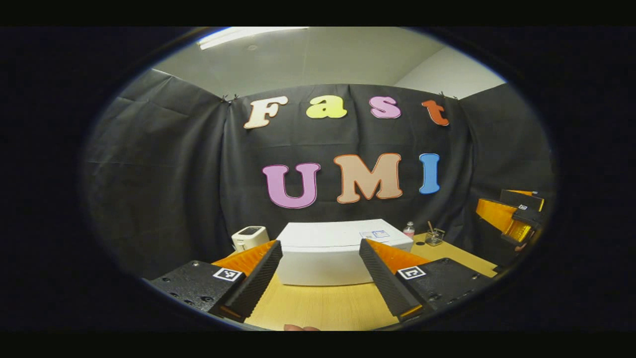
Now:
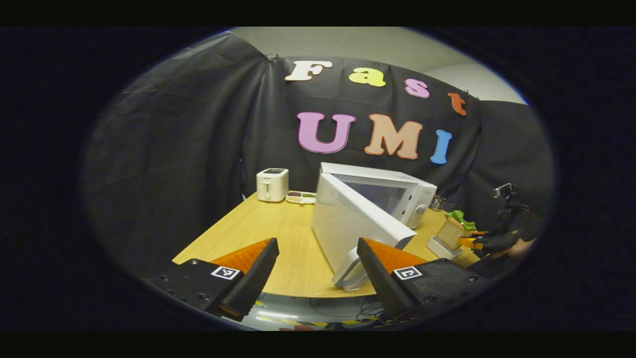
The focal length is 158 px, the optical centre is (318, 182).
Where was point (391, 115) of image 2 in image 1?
[360, 151]
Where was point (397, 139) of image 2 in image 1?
[372, 180]
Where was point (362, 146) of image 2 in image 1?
[335, 196]
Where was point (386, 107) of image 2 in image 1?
[352, 142]
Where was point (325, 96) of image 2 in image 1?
[285, 144]
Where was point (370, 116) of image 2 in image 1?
[335, 160]
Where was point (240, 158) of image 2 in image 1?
[222, 217]
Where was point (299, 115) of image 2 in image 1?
[264, 170]
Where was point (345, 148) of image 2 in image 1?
[316, 201]
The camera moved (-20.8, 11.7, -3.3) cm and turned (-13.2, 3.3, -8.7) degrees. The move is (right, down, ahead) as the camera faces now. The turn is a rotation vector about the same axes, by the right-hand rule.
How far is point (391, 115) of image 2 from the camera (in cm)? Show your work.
Same point in image 1: (360, 151)
Lens distortion: too large to triangulate
Estimated depth ~ 79.1 cm
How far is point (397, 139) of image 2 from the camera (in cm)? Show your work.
Same point in image 1: (372, 180)
Lens distortion: too large to triangulate
Estimated depth ~ 83.8 cm
